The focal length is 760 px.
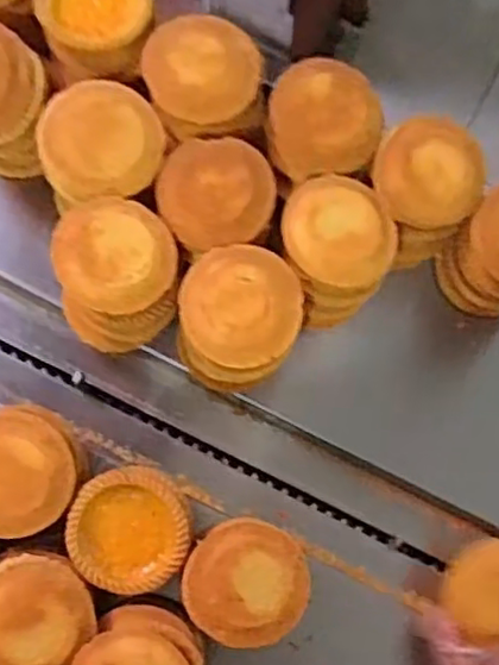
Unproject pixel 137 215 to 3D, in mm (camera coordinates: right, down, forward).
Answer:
(-67, -65, 487)

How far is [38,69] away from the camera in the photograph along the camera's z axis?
52.2cm

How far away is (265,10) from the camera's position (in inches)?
56.74

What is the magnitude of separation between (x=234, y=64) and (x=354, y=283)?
0.153 m

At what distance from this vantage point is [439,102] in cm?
170.0

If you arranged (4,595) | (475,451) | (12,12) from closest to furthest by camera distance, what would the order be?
(4,595) < (12,12) < (475,451)

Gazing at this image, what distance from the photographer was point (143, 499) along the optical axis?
447 mm

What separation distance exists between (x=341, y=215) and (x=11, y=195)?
30.0cm

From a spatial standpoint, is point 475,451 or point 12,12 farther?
point 475,451

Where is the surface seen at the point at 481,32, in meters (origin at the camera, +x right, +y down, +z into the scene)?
(0.462, -0.568, 1.641)

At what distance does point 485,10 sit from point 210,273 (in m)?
1.373

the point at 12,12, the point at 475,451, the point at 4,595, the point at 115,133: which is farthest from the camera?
the point at 475,451

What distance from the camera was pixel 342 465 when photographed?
57.0 centimetres

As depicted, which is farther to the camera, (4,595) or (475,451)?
(475,451)

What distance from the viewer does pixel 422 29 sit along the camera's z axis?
166.6 centimetres

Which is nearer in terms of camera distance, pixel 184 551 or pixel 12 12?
pixel 184 551

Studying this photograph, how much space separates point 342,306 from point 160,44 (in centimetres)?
19.6

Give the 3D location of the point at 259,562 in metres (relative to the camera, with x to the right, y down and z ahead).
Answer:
(0.006, 0.133, 0.425)

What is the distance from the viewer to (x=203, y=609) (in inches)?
16.52

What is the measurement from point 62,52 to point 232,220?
0.528ft

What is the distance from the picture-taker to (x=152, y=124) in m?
0.513

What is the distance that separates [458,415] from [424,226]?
1.284 feet

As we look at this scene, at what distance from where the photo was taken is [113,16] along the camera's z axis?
1.791 feet
